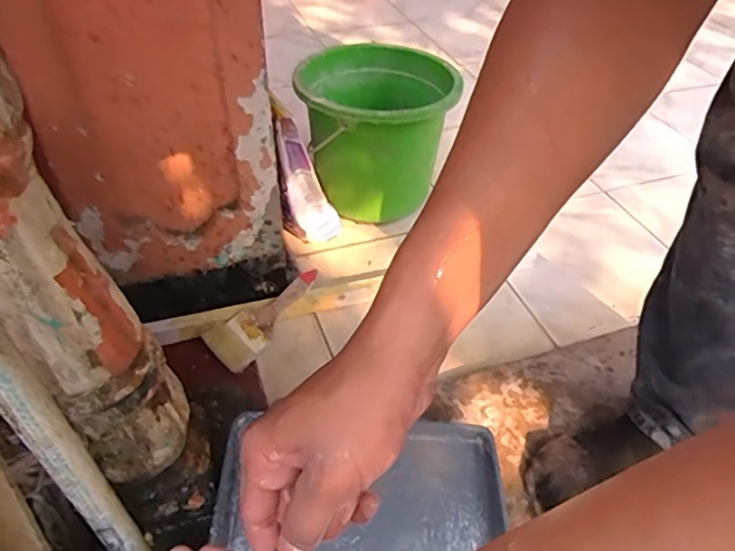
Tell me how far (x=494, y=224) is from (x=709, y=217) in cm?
28.3

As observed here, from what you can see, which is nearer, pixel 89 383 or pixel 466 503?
pixel 89 383

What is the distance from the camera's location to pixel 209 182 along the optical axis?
2.272 feet

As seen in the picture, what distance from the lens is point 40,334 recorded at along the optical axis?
1.153ft

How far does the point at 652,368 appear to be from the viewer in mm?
592

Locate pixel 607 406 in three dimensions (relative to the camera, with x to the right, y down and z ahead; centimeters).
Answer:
(30.2, 16.4, 70.8)

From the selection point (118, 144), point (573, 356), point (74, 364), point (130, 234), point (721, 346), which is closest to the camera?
point (74, 364)

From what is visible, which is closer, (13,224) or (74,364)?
(13,224)

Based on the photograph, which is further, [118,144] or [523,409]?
[523,409]

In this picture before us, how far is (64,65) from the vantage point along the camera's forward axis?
540 millimetres

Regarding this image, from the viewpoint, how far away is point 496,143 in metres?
0.305

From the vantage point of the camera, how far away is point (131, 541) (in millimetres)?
388

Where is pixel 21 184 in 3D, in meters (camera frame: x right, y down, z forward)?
(-0.185, -0.048, 0.301)

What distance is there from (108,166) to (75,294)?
31.5cm

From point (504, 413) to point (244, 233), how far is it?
1.320 ft

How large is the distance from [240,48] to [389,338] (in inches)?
16.84

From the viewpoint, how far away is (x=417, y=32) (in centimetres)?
179.6

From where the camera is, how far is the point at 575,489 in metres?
0.613

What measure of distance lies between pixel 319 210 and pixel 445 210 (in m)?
0.615

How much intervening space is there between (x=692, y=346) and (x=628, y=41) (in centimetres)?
37.3

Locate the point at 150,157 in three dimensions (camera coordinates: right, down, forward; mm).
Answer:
(-246, -134, 640)

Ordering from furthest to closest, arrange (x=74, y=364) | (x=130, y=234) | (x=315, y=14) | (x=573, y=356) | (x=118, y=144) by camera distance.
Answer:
(x=315, y=14), (x=573, y=356), (x=130, y=234), (x=118, y=144), (x=74, y=364)

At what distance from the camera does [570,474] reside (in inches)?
24.44
